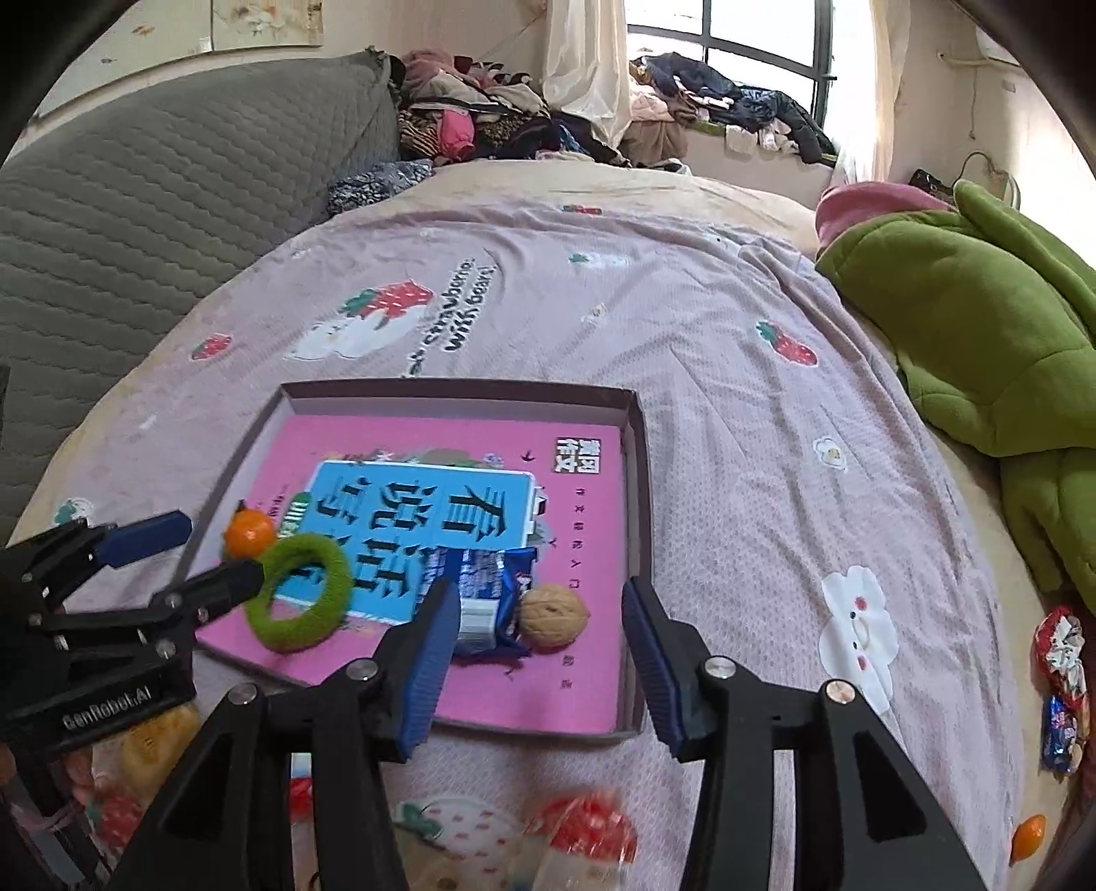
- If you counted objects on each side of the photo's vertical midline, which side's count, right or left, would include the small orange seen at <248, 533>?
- left
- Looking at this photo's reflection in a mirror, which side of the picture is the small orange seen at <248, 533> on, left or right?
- right
